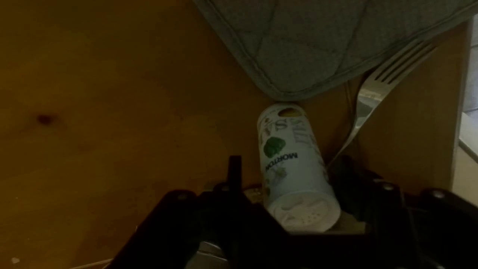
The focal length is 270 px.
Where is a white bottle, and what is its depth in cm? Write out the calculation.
Pixel: (292, 168)
Edges: (262, 181), (322, 159)
Apparent span = √((322 - 262)² + (181 - 159)²) = 64 px
Actual span ≈ 3.9 cm
Depth = focal length · actual span / apparent span = 270 · 3.9 / 64 = 16.5 cm
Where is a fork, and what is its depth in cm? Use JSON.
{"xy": [368, 100], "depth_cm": 21.2}
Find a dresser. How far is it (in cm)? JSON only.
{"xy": [123, 111], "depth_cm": 21.6}
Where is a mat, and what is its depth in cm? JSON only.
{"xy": [313, 48], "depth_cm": 18.5}
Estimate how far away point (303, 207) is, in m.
0.15
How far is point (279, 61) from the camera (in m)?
0.19
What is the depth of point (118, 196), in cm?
27.4
